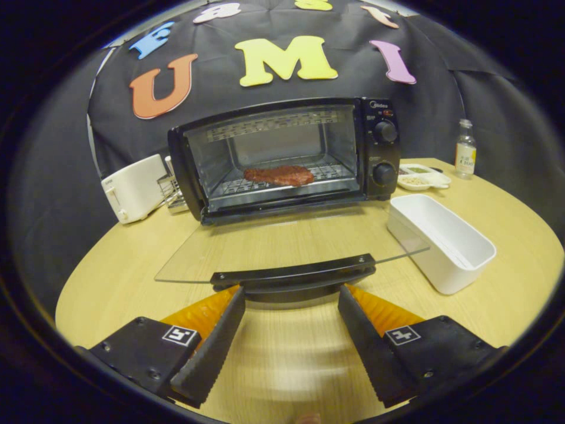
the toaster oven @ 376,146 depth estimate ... 0.229 metres
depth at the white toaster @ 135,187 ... 0.373 metres
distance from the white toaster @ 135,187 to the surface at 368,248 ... 0.528 metres
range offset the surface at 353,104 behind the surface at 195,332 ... 0.141 metres
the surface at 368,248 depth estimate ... 0.208 metres
